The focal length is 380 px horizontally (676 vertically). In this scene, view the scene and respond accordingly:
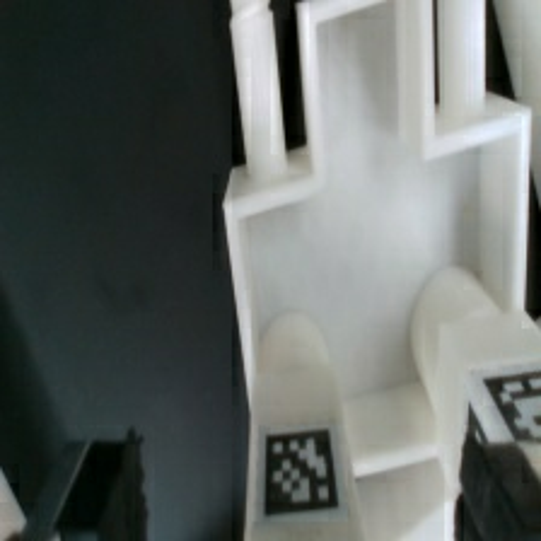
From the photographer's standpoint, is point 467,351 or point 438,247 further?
point 438,247

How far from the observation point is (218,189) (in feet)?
0.508

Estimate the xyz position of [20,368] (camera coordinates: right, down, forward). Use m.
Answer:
(-0.113, 0.026, 0.171)

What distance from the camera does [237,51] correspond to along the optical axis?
0.127 m

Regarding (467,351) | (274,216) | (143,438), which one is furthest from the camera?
(143,438)

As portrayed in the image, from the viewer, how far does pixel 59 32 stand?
14.2cm

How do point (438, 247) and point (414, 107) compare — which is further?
point (438, 247)

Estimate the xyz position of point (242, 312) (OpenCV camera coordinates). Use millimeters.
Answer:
(-11, 9, 131)

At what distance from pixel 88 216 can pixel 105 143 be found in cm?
1.9

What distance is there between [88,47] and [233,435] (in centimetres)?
11.0

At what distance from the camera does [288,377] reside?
0.130 meters

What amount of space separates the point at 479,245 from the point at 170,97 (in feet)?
0.415

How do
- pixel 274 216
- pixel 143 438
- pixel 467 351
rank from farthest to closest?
1. pixel 143 438
2. pixel 274 216
3. pixel 467 351

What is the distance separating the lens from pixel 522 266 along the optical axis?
0.444ft

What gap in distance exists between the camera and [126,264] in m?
0.161

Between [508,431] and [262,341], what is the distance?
0.082 meters

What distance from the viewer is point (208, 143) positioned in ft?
0.496

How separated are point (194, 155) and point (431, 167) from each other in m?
0.093

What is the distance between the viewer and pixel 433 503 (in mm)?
153

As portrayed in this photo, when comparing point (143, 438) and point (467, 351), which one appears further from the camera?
point (143, 438)

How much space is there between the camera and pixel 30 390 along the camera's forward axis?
6.82 inches

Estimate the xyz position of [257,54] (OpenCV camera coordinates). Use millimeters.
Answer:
(-6, -39, 125)

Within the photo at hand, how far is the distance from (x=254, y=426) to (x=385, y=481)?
0.253ft
